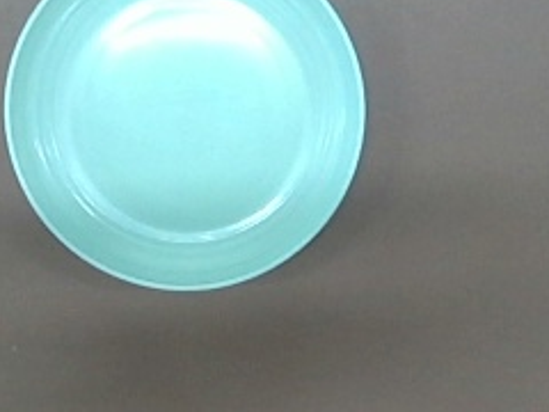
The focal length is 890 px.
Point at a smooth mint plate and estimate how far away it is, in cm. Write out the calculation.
Position in the image: (188, 81)
Endpoints: (5, 111), (362, 111)
Size in pixels = 362 - 5 = 357 px
Actual size ~ 19.6 cm
Depth = focal length * actual size / size in pixels = 890 * 19.6 / 357 = 48.9 cm
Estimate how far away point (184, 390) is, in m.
0.531
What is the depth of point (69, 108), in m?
0.501
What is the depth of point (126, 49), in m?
0.500
